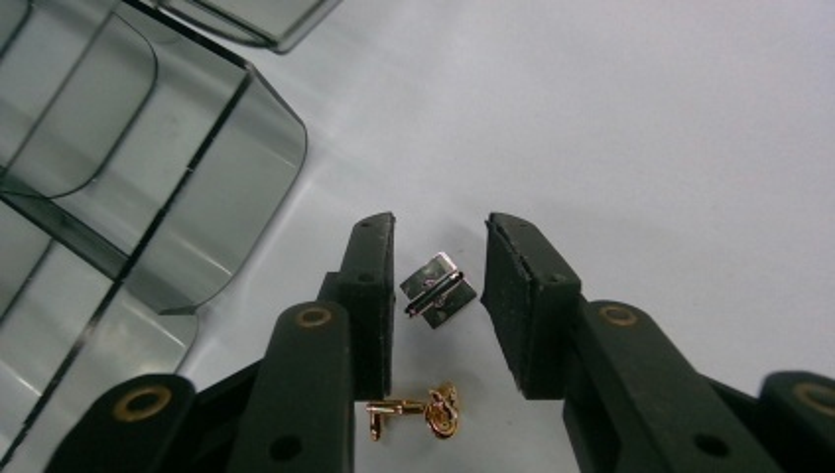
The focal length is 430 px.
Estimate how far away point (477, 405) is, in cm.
11.9
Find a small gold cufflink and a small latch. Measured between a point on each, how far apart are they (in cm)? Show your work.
Small gold cufflink: at (440, 410), depth: about 11.2 cm
Small latch: at (436, 288), depth: about 12.1 cm
Offset in the image plane: about 3.1 cm
Depth offset = 12.1 - 11.2 = 0.9 cm
Distance = sqrt(offset in the image plane^2 + depth offset^2) = sqrt(3.1^2 + 0.9^2) = 3.2 cm
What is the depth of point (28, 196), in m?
0.131
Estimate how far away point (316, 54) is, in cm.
13.9
